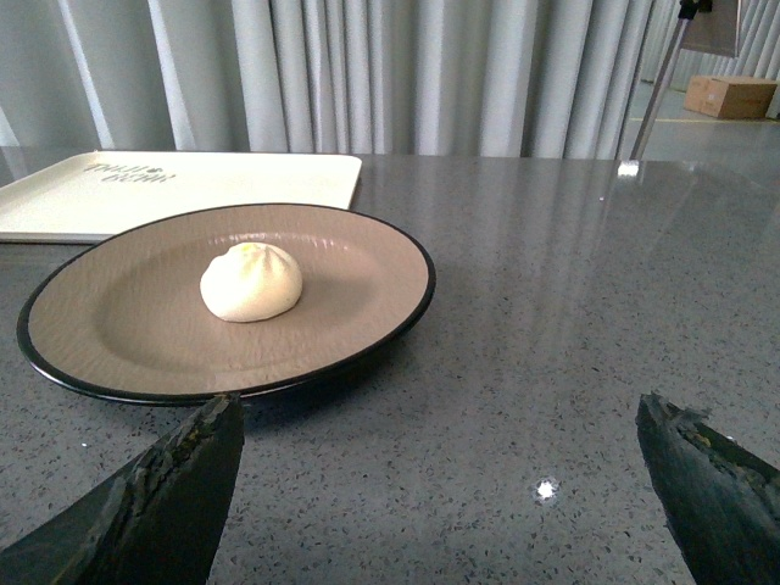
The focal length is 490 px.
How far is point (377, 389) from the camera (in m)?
0.265
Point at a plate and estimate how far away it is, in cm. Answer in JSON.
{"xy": [120, 328], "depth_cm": 26.4}
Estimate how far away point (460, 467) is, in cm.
22.0
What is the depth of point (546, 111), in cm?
68.3
